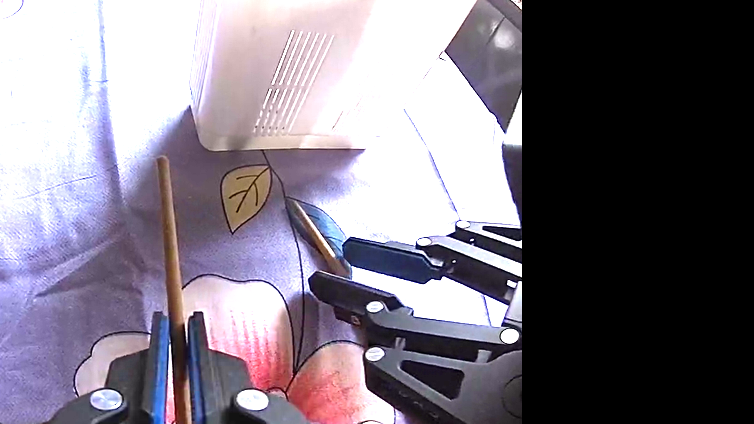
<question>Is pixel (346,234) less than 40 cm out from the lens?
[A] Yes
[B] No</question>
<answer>A</answer>
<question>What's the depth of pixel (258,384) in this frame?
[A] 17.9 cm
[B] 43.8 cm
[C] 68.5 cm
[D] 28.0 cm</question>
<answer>A</answer>
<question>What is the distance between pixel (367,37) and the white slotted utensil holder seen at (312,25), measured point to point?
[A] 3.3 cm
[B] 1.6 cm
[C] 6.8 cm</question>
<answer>A</answer>
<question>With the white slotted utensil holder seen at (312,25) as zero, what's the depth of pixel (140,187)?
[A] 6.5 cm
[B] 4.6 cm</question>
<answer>B</answer>
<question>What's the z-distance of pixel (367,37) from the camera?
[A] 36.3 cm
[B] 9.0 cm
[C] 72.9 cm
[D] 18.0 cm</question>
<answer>D</answer>
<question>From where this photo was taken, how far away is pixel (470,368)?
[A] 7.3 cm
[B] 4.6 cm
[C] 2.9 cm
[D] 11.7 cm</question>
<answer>D</answer>
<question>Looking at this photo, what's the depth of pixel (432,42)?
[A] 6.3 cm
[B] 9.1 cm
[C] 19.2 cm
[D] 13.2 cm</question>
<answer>C</answer>
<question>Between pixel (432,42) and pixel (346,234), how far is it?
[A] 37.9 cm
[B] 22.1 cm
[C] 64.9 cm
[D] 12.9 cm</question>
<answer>D</answer>
